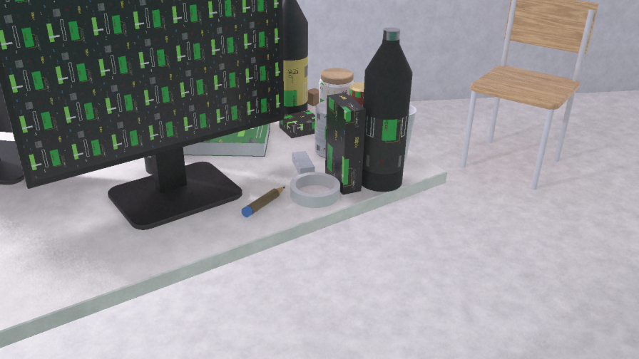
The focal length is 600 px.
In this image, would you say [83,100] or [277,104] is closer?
[83,100]

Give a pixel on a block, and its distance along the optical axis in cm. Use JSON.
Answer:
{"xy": [302, 162], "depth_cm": 123.9}

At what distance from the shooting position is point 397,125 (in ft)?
3.657

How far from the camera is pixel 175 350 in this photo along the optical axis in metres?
2.013

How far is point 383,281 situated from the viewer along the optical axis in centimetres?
235.1

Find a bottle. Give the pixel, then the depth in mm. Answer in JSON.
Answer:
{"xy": [386, 115], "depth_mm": 1100}

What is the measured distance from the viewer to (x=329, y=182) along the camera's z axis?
118.3cm

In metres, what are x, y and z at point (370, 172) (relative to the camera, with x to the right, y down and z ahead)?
(0.100, -0.013, 1.169)

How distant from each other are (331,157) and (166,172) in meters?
0.320

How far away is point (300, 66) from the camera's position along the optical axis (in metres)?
1.411

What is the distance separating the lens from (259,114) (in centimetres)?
119.4

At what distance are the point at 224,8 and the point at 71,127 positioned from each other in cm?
33.0

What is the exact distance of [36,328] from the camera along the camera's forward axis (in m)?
0.862

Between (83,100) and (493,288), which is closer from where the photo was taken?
(83,100)

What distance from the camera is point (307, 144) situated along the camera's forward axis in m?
1.359

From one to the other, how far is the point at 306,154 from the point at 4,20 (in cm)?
61.7

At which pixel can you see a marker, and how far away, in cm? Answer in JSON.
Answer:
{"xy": [261, 201], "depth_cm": 111.0}

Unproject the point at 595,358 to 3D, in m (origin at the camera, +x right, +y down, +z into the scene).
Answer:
(0.930, 0.604, 2.012)

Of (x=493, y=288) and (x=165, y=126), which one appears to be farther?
(x=493, y=288)

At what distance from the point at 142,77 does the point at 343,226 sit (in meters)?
1.760
